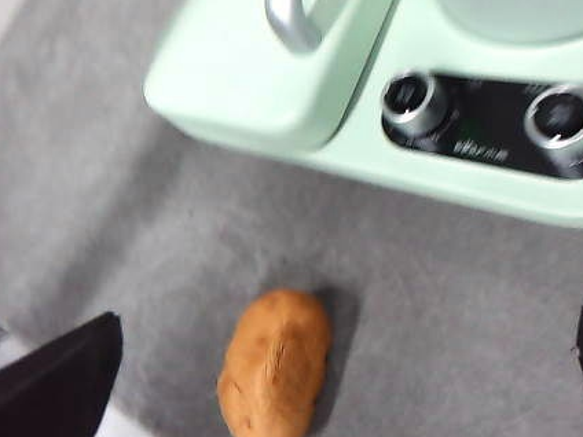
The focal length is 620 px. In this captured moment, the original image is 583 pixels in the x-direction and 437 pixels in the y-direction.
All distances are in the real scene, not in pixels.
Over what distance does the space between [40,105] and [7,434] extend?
0.680 metres

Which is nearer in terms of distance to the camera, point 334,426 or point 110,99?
point 334,426

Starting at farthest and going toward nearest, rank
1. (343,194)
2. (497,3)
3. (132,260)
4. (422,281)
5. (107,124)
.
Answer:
1. (107,124)
2. (132,260)
3. (343,194)
4. (422,281)
5. (497,3)

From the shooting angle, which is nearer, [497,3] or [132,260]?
[497,3]

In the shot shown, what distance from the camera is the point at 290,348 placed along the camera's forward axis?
14.15 inches

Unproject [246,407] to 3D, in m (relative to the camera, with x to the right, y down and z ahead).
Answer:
(-0.024, 0.105, 0.357)

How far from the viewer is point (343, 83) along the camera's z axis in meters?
0.363

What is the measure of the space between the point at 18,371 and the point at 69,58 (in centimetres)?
67.7

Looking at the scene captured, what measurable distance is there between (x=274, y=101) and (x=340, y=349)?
15.7cm

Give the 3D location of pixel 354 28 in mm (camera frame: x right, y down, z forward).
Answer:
(37, -113, 361)

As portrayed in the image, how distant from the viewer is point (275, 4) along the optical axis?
1.134 feet

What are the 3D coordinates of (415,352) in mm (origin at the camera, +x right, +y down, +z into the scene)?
(71, 77, 356)

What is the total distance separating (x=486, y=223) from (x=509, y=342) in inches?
2.77

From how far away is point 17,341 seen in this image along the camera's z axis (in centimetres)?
58.0

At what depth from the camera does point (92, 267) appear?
0.557m

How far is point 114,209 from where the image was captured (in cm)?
56.7

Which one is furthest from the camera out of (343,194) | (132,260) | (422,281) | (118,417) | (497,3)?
(132,260)

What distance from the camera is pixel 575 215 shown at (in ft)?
0.905

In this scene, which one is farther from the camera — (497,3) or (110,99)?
(110,99)

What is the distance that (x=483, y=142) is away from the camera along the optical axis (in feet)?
1.024

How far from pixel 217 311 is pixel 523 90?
0.262 metres

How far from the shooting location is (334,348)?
0.390 meters

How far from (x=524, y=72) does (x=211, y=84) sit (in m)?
0.197
